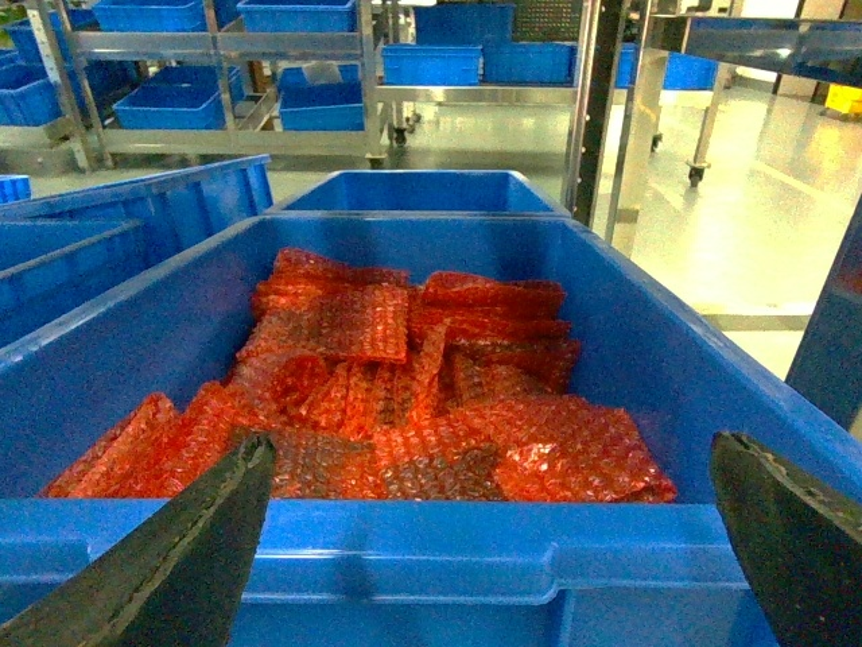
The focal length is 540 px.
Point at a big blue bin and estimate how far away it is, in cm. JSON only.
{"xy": [477, 192], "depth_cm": 102.9}
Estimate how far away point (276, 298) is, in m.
0.511
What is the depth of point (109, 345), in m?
0.308
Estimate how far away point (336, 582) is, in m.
0.144
